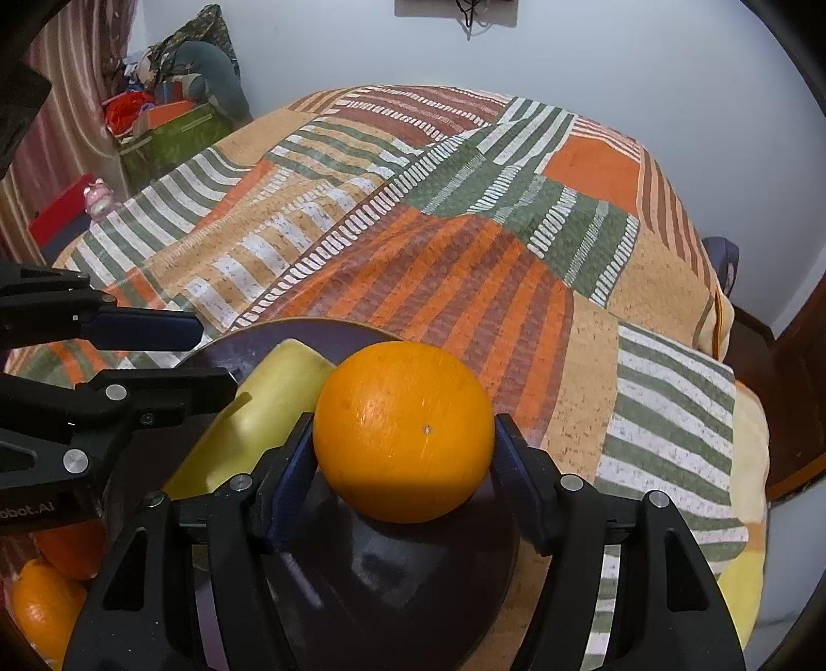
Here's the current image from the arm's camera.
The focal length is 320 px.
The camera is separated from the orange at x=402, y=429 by 86 millimeters.
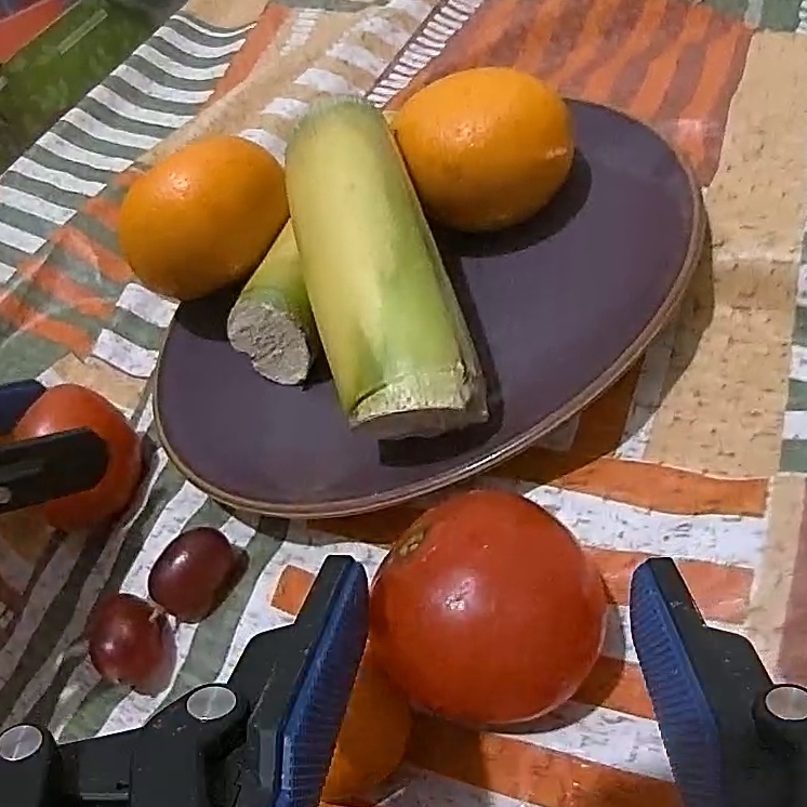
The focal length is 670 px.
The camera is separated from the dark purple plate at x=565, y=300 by 192 millimeters.
